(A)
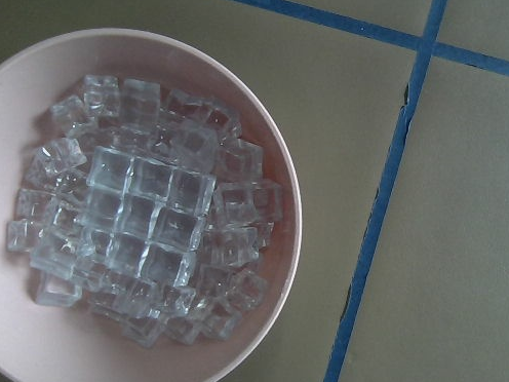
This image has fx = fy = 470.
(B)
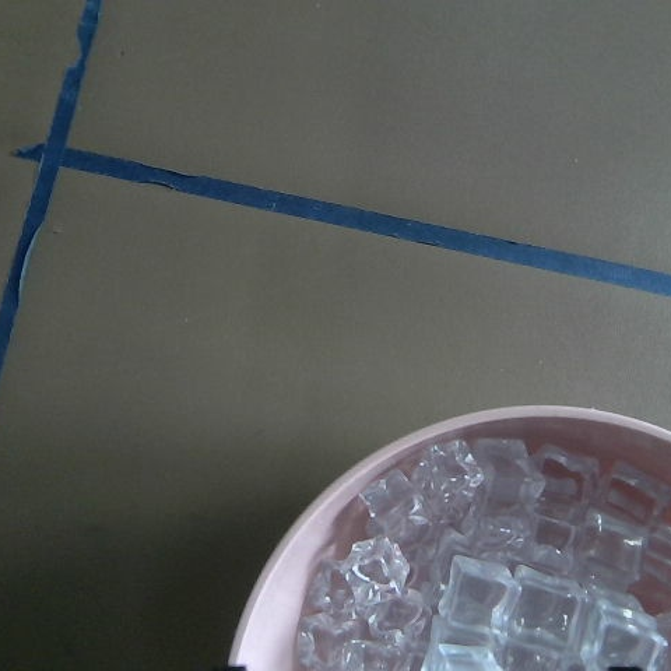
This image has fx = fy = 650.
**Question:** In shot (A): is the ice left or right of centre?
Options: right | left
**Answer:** left

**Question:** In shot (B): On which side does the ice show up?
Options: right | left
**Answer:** right

